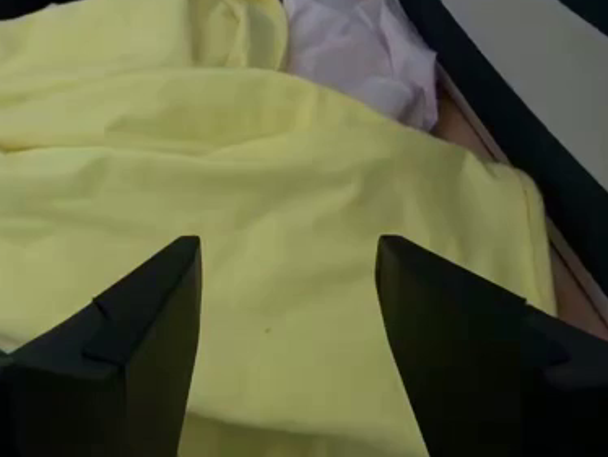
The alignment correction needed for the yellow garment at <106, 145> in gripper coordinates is 7.7 cm left and 2.6 cm down.
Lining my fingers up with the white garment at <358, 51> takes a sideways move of 6.7 cm right.
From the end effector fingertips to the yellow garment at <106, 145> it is 17.4 cm.
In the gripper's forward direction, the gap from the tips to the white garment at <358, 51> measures 25.6 cm.
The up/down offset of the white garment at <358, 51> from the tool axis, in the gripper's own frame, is 0.6 cm up.
